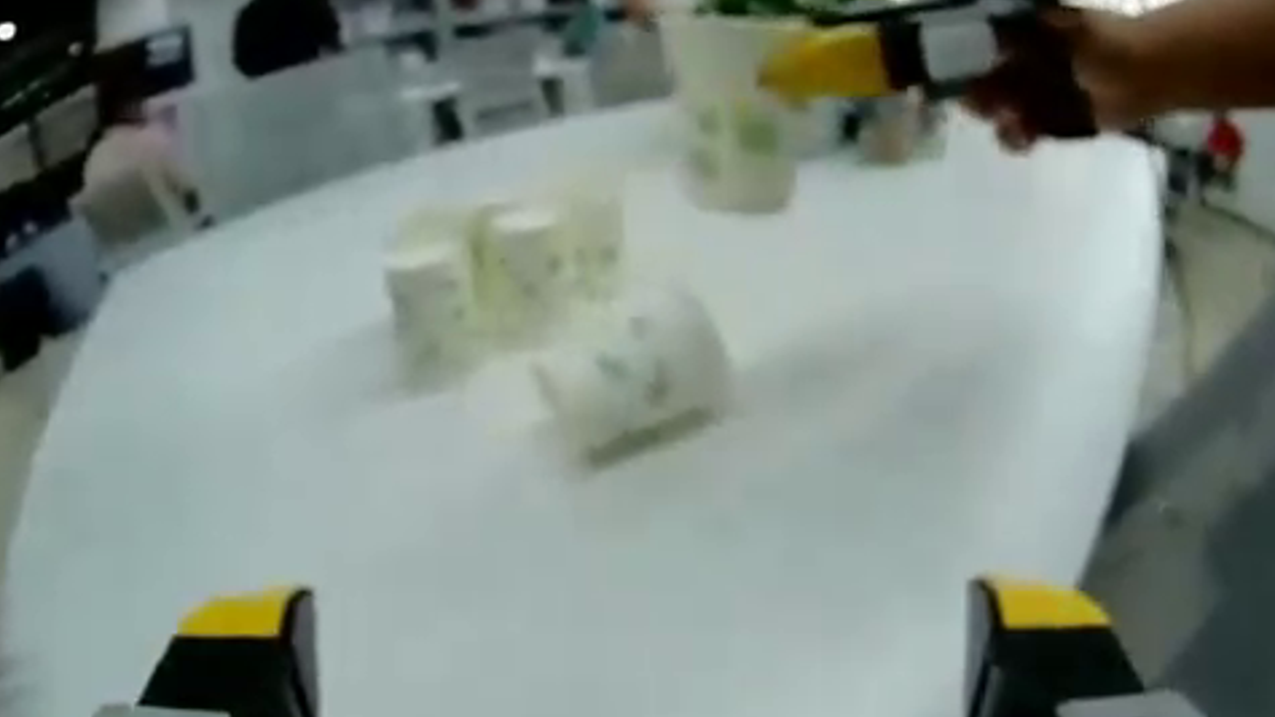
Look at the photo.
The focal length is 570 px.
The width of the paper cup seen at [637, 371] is 0.07 m.
